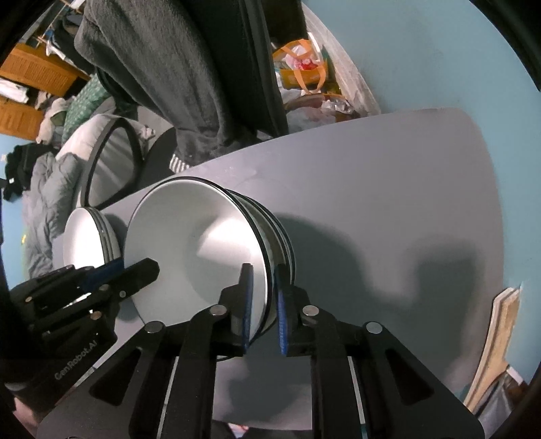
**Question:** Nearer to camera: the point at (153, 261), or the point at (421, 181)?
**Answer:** Between the point at (153, 261) and the point at (421, 181), the lens is nearest to the point at (153, 261).

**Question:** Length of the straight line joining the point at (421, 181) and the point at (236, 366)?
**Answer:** The direct distance between the point at (421, 181) and the point at (236, 366) works out to 280 mm.

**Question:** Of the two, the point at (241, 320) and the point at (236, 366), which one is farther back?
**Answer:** As for the point at (241, 320) and the point at (236, 366), the farther away is the point at (236, 366).

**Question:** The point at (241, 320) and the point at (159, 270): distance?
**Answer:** Measured in 3D, the distance from the point at (241, 320) to the point at (159, 270) is 94 mm.

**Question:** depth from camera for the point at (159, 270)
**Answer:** The range from the camera to the point at (159, 270) is 137 mm.

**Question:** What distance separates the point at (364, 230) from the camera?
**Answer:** In camera coordinates, the point at (364, 230) has a depth of 170 mm.

